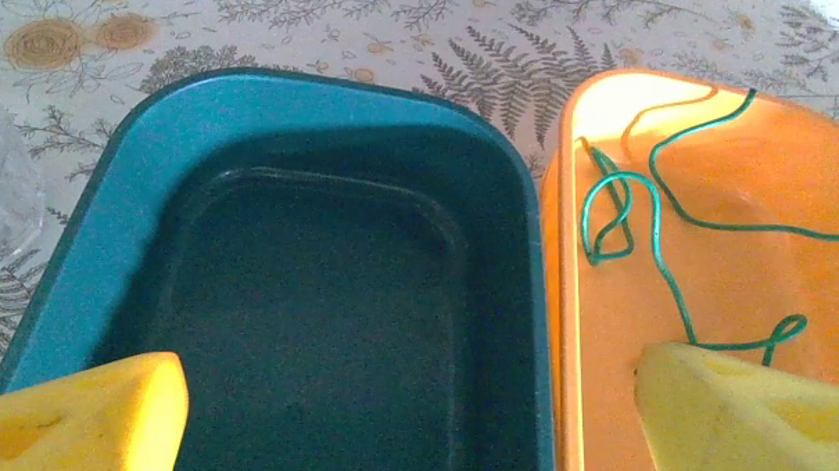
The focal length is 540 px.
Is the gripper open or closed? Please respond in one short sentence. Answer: The gripper is open.
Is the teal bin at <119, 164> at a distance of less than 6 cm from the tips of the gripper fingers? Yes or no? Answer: No.
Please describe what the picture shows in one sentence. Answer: Two yellow gripper fingers are positioned over an empty teal bin and an orange bin containing a green cord, both resting on a pale surface with a botanical pattern.
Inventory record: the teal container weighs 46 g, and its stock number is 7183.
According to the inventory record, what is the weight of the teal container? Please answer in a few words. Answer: 46 g
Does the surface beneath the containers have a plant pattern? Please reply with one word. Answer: Yes
